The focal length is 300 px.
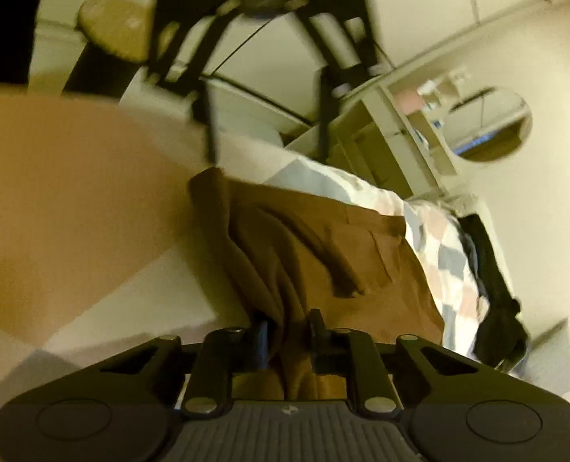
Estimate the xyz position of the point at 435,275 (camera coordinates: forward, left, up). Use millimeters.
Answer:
(614, -342, -97)

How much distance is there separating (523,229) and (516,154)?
1.287 feet

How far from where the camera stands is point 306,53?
3.680 ft

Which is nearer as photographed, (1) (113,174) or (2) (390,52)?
(1) (113,174)

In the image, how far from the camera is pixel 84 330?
0.094 meters

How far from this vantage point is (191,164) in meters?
0.181

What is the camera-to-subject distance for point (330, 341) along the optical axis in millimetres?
96

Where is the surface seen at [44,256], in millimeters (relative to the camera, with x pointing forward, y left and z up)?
(92, 97, -8)

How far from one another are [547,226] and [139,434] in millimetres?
1713

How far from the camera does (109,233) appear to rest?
122 mm

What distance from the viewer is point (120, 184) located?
13.7cm

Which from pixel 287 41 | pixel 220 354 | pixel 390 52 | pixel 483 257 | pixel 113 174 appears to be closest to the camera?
pixel 220 354

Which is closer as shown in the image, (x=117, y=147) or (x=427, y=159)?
(x=117, y=147)

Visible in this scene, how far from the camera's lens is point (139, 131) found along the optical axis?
0.525 feet

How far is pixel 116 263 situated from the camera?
0.119 metres

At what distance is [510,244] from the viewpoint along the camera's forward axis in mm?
1204

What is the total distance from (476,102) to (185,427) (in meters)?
2.731

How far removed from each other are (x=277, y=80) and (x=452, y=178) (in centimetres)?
99.9

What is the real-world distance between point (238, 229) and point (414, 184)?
1.210 m

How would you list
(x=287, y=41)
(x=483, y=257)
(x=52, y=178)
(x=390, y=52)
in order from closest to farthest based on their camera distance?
(x=52, y=178) < (x=483, y=257) < (x=287, y=41) < (x=390, y=52)

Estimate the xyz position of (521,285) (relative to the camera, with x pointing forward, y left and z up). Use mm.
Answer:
(1163, -1203, -257)

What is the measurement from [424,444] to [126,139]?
185 millimetres

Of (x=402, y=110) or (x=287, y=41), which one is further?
(x=402, y=110)
